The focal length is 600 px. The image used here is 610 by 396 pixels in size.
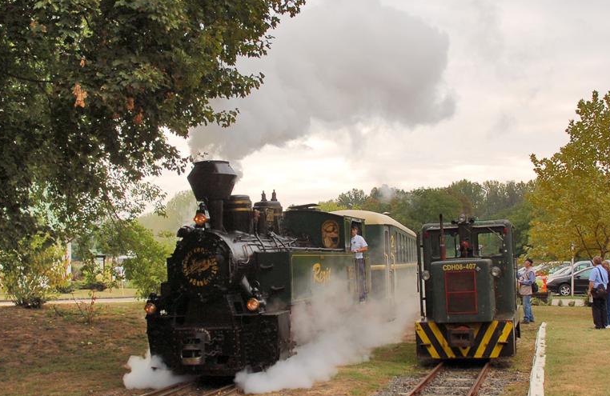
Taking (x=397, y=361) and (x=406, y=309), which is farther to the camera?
(x=406, y=309)

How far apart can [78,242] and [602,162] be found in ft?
48.4

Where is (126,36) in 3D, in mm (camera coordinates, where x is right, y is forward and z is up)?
(-2519, 8539, 2279)

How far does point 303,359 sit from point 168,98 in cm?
451

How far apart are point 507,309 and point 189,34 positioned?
22.3 feet

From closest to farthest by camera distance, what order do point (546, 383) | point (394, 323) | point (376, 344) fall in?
point (546, 383)
point (376, 344)
point (394, 323)

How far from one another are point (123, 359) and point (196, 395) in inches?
157

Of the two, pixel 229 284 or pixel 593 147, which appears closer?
pixel 229 284

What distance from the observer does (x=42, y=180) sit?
1037cm

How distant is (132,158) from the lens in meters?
9.92

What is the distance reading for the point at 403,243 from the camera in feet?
59.7

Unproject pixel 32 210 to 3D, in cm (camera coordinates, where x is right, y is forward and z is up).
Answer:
(-551, 1231, -26)

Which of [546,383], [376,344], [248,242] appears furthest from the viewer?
[376,344]

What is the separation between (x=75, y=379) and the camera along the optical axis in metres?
9.66

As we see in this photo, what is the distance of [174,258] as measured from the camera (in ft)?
30.1

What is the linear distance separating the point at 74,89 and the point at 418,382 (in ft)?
19.8

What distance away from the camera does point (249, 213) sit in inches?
382

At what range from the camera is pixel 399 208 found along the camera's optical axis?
46.7 meters

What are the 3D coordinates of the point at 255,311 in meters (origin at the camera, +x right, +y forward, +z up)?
(-0.71, 8.69, -1.64)

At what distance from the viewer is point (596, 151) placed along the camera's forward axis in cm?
1762

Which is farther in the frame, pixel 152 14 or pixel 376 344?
pixel 376 344

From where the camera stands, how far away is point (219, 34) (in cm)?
923

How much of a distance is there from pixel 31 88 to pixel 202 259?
4.78m
